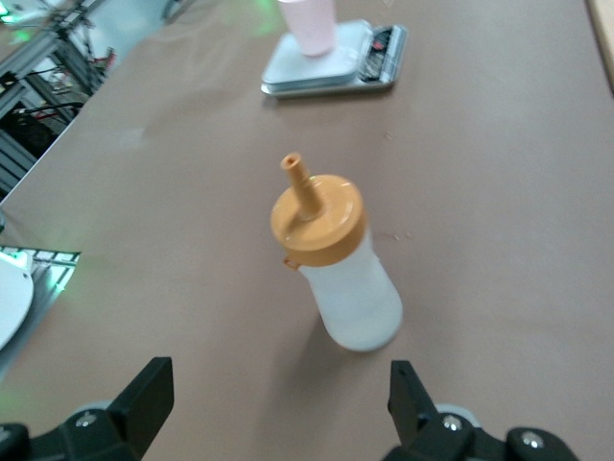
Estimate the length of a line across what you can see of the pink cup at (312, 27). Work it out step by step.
Actual size ≈ 6.6 cm
Edges: (289, 27), (335, 27)
Size in the image = 335 − 289 = 46 px
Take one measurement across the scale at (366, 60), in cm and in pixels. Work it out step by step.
Actual size ≈ 20.3 cm
Edges: (268, 63), (403, 52)
Size in the image = √((403 − 268)² + (63 − 52)²) = 135 px
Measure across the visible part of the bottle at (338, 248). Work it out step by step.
Actual size ≈ 5.0 cm
Edges: (290, 267), (370, 237)
Size in the image = √((370 − 290)² + (267 − 237)²) = 85 px
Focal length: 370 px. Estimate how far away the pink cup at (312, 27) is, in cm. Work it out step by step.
Depth = focal length × actual size ÷ size in the image = 370 × 6.6 ÷ 46 = 53.1 cm
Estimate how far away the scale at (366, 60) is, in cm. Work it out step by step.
Depth = focal length × actual size ÷ size in the image = 370 × 20.3 ÷ 135 = 55.6 cm
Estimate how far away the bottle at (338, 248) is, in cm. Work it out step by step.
Depth = focal length × actual size ÷ size in the image = 370 × 5.0 ÷ 85 = 21.8 cm
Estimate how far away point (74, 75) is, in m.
1.39
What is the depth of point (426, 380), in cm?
28.7
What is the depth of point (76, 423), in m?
0.10
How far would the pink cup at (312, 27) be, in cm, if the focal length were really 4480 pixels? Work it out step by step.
Depth = focal length × actual size ÷ size in the image = 4480 × 6.6 ÷ 46 = 642.8 cm
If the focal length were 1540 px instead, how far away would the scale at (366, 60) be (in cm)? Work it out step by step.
Depth = focal length × actual size ÷ size in the image = 1540 × 20.3 ÷ 135 = 231.6 cm
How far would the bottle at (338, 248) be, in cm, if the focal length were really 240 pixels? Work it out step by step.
Depth = focal length × actual size ÷ size in the image = 240 × 5.0 ÷ 85 = 14.1 cm
